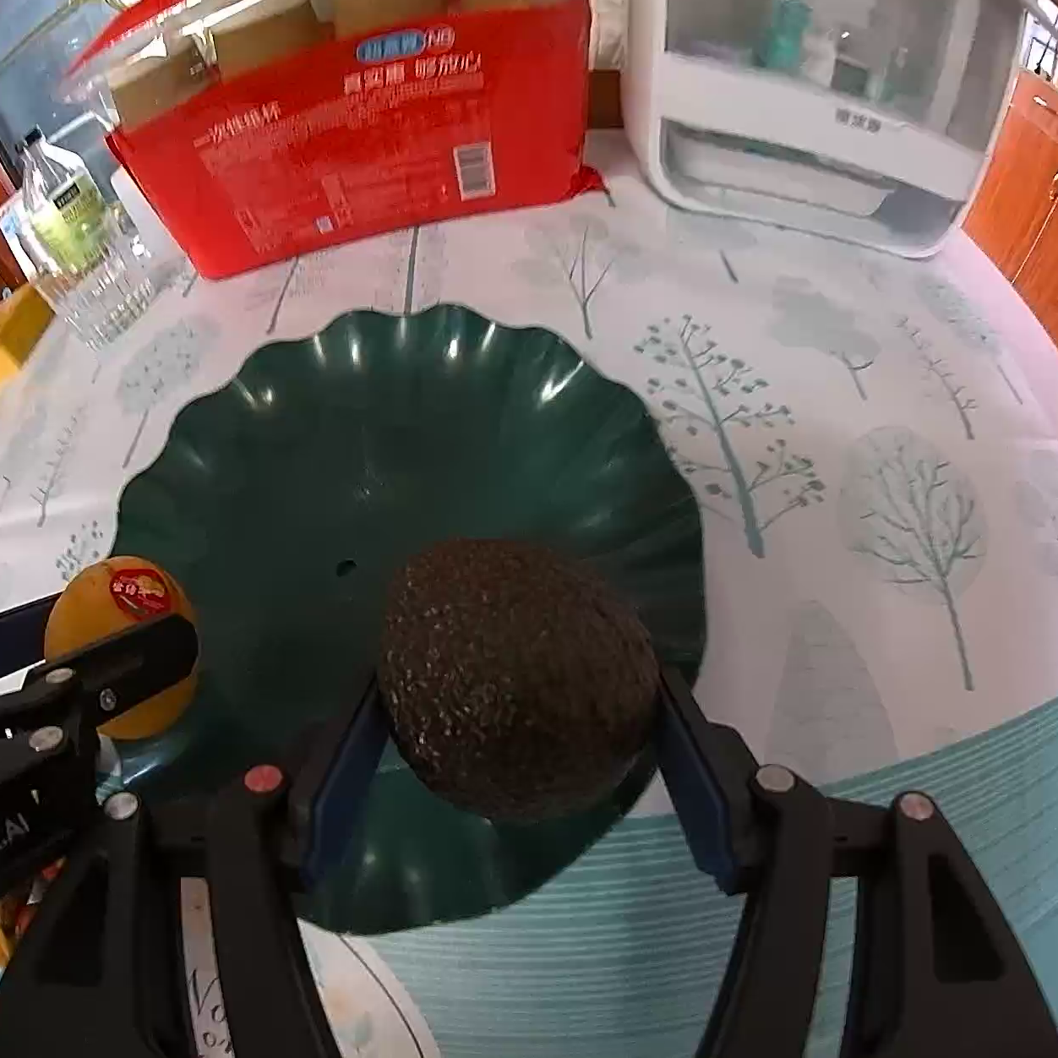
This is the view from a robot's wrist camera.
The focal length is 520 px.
Is the dark bumpy avocado wider than what fits between fingers that open to 10 centimetres? Answer: No.
Determine whether the dark green scalloped plate at [377, 438] is down or up from the dark bumpy avocado in the image. Answer: up
Relative to the red cup package at [311, 151], how far left/right, up/down and forward/back is the dark bumpy avocado at [517, 674], using the camera's directions? (Unit: cm) Use signs: + is right and up and forward. Answer: +11.7, -24.5, -12.0
Does sliding the dark green scalloped plate at [377, 438] across to the dark bumpy avocado bring it closer to the camera or take it farther from the camera? Answer: closer
